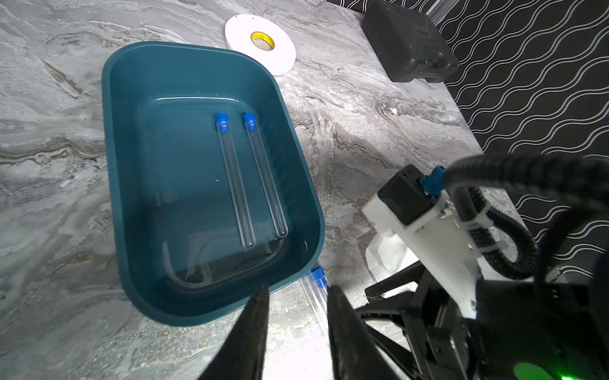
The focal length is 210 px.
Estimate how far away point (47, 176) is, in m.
0.19
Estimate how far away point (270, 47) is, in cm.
38.0
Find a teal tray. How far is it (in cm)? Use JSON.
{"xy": [109, 131], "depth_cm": 16.3}
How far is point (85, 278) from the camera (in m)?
0.17
